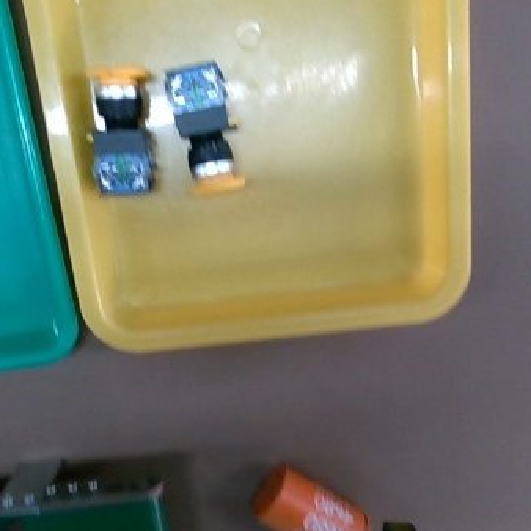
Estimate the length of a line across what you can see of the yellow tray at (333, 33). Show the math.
Real span ≈ 26.5 cm
Opposite edges: (51, 143), (468, 143)
Apparent span = 468 - 51 = 417 px
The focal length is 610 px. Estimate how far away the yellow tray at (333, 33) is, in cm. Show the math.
Depth = focal length × real span / apparent span = 610 × 26.5 / 417 = 38.8 cm
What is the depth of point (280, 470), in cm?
46.6
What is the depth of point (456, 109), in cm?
38.1
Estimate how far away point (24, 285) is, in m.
0.432
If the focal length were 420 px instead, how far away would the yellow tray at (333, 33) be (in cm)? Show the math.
Depth = focal length × real span / apparent span = 420 × 26.5 / 417 = 26.7 cm
